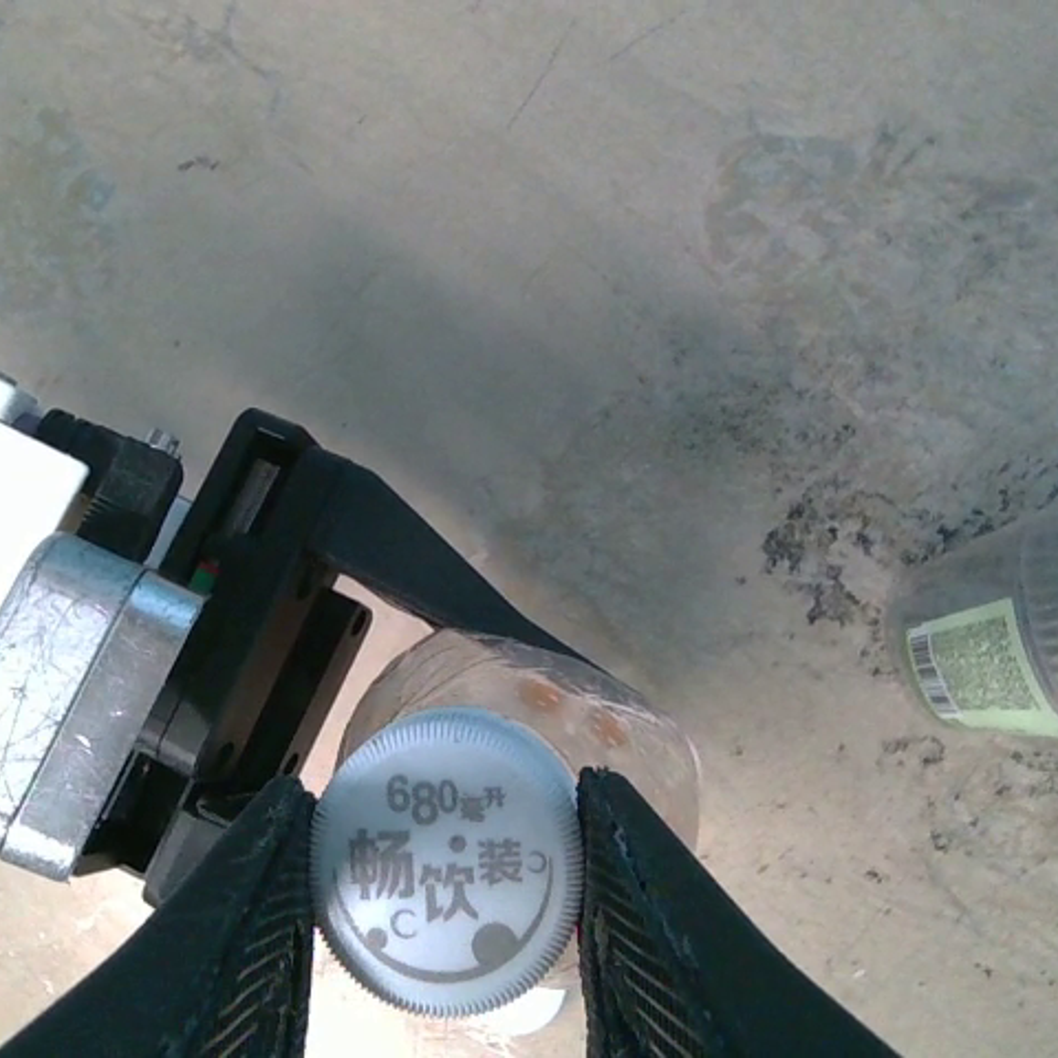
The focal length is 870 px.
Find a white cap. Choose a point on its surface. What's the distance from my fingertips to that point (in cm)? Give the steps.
Where the fingertips would meet: at (447, 818), depth ≈ 9.6 cm
White cap: at (446, 889), depth ≈ 8.7 cm
Forward = object depth − fingertip depth = 8.7 − 9.6 = -0.9 cm
Right of the fingertips ≈ 0.0 cm
Down from the fingertips ≈ 0.4 cm
Total distance = √(forward² + right² + down²) = √((-0.9)² + 0.0² + 0.4²) = 1.0 cm
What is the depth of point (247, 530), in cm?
17.3
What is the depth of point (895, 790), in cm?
31.3
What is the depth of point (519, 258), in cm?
38.5
